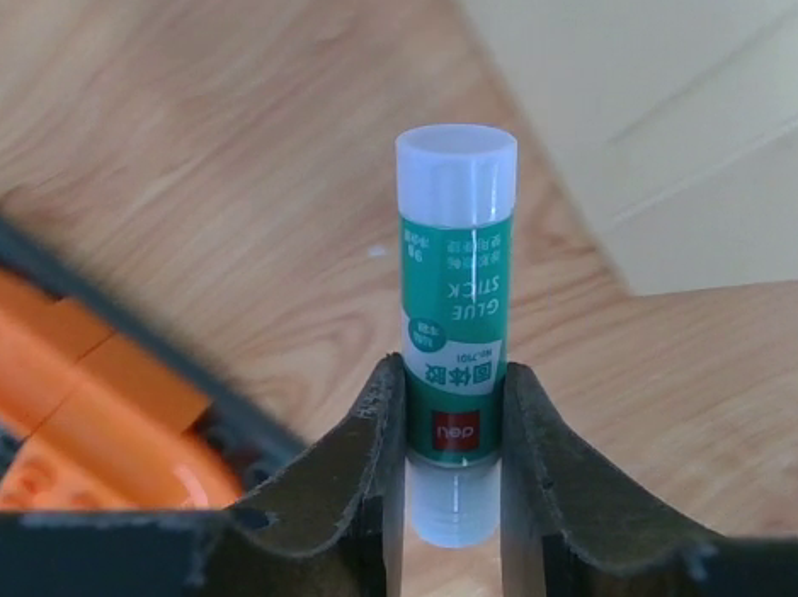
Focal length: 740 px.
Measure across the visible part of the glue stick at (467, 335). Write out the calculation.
Real size ≈ 1.8 cm
Edges: (402, 335), (506, 335)
Size in the image = 506 - 402 = 104 px
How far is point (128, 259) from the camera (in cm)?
20.2
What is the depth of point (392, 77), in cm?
17.0
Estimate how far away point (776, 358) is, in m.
0.181
